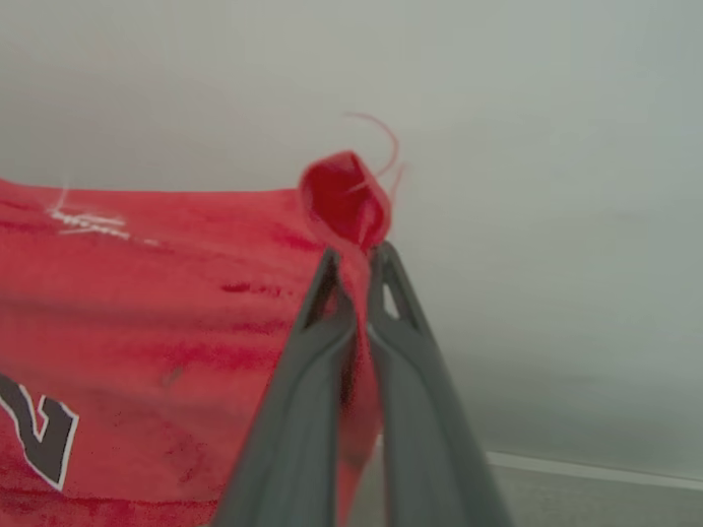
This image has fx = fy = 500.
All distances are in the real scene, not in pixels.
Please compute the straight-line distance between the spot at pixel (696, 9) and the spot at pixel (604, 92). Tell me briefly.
About 0.054 m apart.
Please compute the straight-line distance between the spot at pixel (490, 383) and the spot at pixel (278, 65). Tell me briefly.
About 0.316 m apart.
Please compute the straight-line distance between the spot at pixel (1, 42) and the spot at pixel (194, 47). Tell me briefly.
About 0.120 m apart.
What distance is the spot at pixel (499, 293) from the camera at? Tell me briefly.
0.365 m from the camera.
